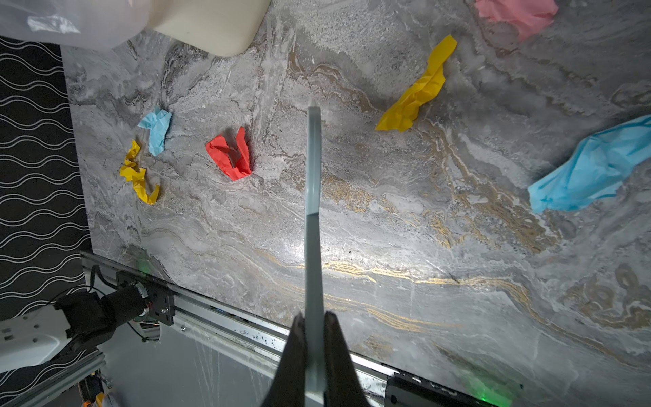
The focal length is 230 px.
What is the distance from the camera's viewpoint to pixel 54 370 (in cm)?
59.3

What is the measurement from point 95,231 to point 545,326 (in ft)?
2.770

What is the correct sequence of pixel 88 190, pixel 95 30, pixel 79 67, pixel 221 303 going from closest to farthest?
pixel 95 30
pixel 221 303
pixel 79 67
pixel 88 190

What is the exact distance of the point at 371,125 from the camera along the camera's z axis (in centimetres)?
24.2

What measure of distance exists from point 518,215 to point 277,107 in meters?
0.272

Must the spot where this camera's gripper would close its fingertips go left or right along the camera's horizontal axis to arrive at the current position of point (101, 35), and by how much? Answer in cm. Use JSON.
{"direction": "left", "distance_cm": 16.0}

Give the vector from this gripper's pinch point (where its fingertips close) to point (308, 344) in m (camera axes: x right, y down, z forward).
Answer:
(-0.001, -0.004, -0.016)

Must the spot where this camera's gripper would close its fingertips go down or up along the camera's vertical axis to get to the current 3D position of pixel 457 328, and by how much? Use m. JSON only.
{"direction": "down", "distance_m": 0.074}

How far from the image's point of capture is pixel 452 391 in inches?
9.55

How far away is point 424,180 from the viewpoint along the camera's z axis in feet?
0.743

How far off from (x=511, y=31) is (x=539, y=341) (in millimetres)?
249

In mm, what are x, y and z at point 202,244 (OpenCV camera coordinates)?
(-190, 74, 393)

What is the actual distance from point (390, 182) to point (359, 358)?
0.211 m

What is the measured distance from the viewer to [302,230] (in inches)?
11.75

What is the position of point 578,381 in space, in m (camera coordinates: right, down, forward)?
(0.226, 0.145, 0.194)

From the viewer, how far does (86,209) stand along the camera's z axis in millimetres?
580

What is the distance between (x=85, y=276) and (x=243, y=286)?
1.954 feet

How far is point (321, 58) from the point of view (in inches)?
10.07

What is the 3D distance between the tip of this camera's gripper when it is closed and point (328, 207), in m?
0.188

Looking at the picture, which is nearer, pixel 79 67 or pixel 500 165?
pixel 500 165

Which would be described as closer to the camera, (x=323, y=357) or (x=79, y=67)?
(x=323, y=357)

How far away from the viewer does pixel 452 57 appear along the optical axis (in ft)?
0.665

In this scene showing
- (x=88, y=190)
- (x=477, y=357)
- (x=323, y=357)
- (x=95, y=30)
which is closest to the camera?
(x=323, y=357)

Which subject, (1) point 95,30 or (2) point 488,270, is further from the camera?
(2) point 488,270

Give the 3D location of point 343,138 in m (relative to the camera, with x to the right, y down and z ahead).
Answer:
(0.034, -0.063, 0.258)

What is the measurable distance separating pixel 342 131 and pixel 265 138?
10.9 centimetres

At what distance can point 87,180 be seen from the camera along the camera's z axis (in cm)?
55.4
